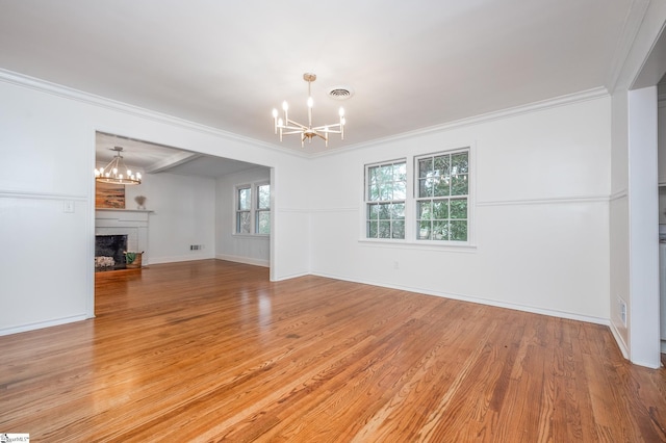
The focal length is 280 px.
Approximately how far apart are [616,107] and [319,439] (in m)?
3.87

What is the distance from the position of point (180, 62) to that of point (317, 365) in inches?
115

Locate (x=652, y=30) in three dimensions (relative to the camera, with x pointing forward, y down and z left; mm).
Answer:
(1796, -1205, -2019)

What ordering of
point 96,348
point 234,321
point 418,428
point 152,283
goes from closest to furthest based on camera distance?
point 418,428, point 96,348, point 234,321, point 152,283

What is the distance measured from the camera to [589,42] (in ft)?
7.57

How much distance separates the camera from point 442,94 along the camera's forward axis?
127 inches

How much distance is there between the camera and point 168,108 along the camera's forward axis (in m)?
3.67

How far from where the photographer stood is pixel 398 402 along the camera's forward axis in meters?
1.74

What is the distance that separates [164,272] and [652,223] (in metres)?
7.50

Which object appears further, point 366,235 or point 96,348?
point 366,235

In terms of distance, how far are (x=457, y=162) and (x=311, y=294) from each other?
2.93m

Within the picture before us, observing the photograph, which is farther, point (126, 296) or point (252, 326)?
point (126, 296)

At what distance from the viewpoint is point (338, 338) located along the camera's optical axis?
8.87 feet

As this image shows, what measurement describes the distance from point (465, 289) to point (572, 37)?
298cm

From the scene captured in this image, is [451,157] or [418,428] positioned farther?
[451,157]

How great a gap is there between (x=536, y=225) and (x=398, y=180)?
208 centimetres

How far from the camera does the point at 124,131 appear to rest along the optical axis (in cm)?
356

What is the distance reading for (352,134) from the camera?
4.68 m

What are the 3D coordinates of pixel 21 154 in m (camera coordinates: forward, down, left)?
(2.91, -0.69, 3.18)

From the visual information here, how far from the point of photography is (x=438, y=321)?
3148 mm

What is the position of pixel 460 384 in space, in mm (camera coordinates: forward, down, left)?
(1944, 1112, -871)

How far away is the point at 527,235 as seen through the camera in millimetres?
3537

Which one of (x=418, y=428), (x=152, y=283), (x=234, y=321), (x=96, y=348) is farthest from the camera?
(x=152, y=283)
